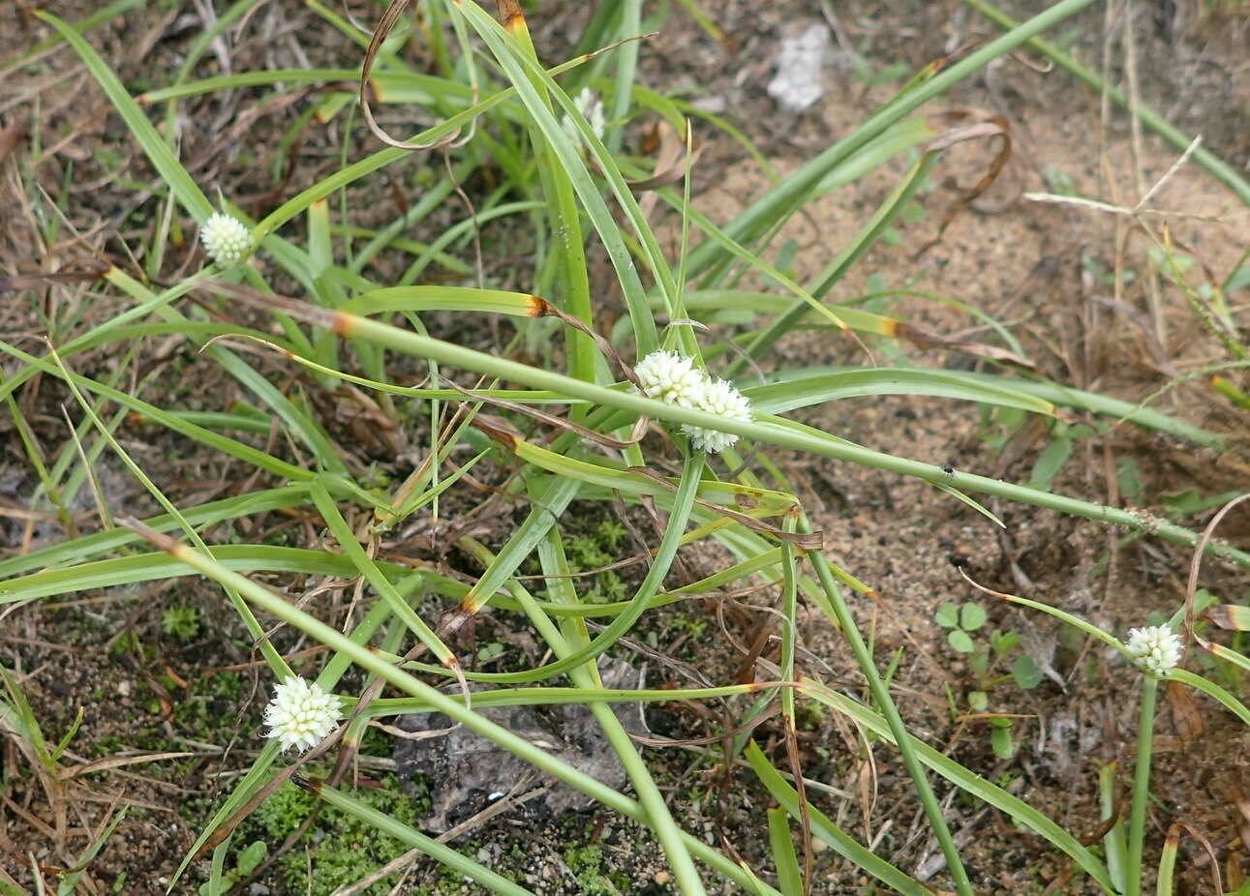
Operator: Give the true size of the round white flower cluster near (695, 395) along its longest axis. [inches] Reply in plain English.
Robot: At full length, the round white flower cluster near (695, 395) measures close to 0.7 inches.
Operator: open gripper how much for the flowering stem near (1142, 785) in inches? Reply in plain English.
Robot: The flowering stem near (1142, 785) measures 0.1 inches across.
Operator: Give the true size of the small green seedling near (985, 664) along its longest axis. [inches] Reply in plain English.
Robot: The true length of the small green seedling near (985, 664), not its pixel size, is 1.1 inches.
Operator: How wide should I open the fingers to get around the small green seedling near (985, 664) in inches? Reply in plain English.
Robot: The width across the small green seedling near (985, 664) works out to 0.7 inches.
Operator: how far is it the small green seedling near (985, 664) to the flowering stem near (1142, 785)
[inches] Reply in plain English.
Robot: The distance separating the small green seedling near (985, 664) and the flowering stem near (1142, 785) is roughly 1.5 inches.
